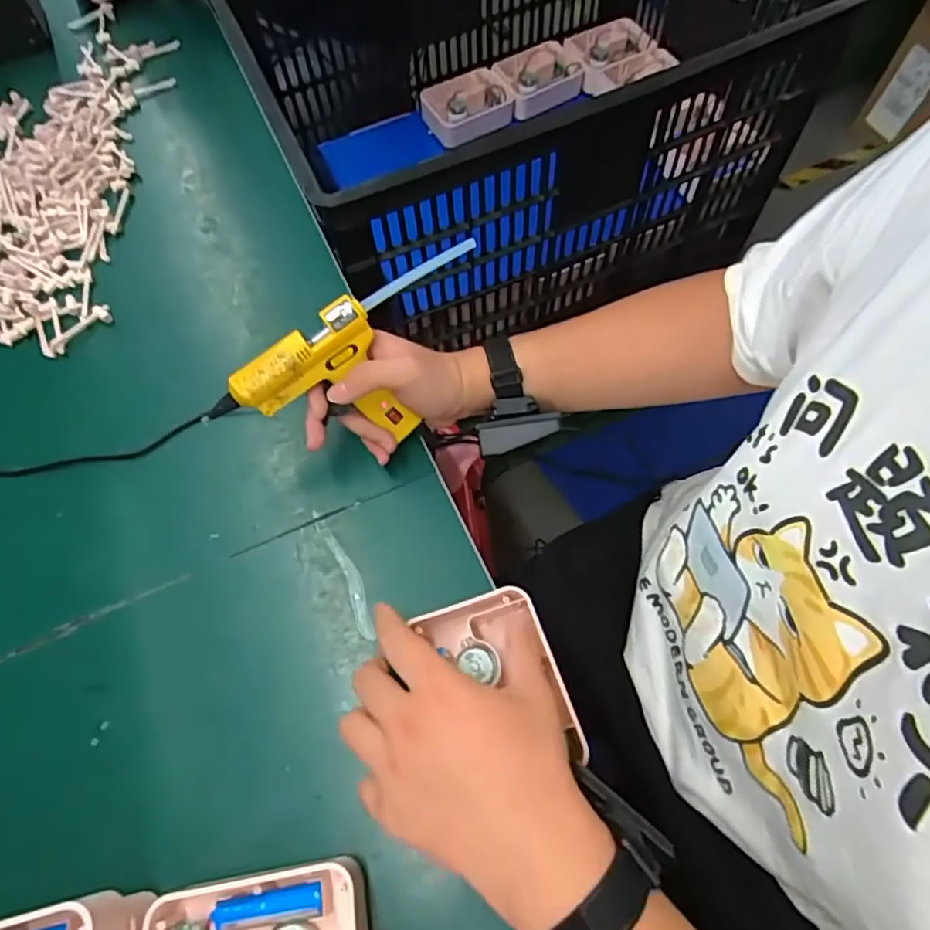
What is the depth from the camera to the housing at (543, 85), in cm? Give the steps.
Edge pixels: (511, 91), (580, 60)
Actual size across the view ~ 12.2 cm
Size in pixels = sqrt((580 - 511)**2 + (91 - 60)**2) = 76 px
Focal length ~ 600 px
Depth = focal length * actual size / size in pixels = 600 * 12.2 / 76 = 96.3 cm
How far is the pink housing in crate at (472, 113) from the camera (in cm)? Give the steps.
Edge pixels: (425, 124), (510, 88)
Actual size across the view ~ 14.7 cm
Size in pixels = sqrt((510 - 425)**2 + (124 - 88)**2) = 92 px
Depth = focal length * actual size / size in pixels = 600 * 14.7 / 92 = 95.9 cm
